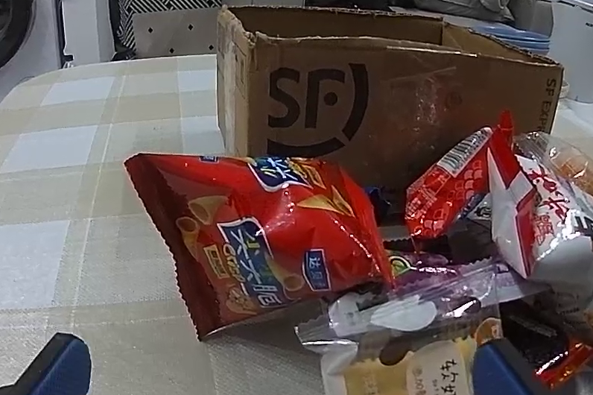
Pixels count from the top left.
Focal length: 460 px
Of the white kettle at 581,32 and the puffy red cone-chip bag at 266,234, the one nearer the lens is the puffy red cone-chip bag.
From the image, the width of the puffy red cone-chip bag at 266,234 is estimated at 5.7 centimetres.
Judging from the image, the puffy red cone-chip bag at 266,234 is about 8.3 centimetres long.
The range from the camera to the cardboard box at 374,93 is 23.9 centimetres.
